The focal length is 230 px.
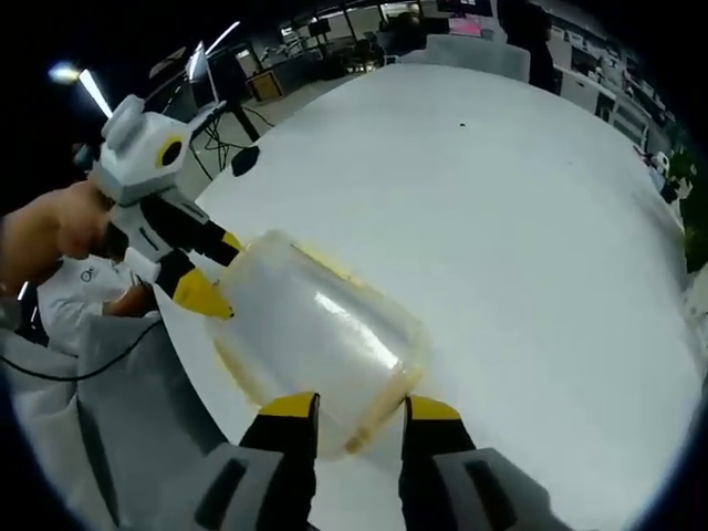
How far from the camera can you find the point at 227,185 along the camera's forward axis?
1.415 feet

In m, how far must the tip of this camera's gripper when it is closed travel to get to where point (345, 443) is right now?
0.090

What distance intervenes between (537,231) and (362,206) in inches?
8.53

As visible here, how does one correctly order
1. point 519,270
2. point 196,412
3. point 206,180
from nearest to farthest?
point 519,270 < point 196,412 < point 206,180

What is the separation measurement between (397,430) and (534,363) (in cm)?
13.4

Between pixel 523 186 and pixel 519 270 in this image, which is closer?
pixel 519 270

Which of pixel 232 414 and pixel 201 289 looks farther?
pixel 232 414

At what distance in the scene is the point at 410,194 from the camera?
0.270 metres

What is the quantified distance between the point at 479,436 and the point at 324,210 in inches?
12.02

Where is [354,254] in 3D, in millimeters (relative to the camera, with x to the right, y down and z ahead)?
(-1, -29, 250)

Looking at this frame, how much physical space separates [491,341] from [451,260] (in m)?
0.088

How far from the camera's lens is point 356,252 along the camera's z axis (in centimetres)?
25.1

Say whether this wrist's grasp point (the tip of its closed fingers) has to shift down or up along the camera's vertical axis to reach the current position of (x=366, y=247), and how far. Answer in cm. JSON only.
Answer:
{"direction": "up", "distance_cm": 9.2}

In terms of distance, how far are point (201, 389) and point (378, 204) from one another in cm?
32.8

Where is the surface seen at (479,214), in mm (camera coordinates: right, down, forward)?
(142, -77, 232)

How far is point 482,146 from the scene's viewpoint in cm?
28.3

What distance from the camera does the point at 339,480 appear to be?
15.1 centimetres

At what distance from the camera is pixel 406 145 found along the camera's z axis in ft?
1.057

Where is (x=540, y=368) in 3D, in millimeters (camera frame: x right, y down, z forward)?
(163, 77, 147)

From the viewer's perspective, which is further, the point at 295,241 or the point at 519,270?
the point at 295,241

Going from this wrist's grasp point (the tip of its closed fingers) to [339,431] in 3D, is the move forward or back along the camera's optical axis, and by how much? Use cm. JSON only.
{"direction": "forward", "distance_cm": 3.5}

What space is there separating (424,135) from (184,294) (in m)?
0.400

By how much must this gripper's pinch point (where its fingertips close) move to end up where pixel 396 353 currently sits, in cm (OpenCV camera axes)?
(2.2, 0.4, 5.5)

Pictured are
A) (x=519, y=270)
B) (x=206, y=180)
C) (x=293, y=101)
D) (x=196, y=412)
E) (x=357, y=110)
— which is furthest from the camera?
(x=293, y=101)

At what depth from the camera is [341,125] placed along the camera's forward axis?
413 millimetres

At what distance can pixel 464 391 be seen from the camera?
162mm

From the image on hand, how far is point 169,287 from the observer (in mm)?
123
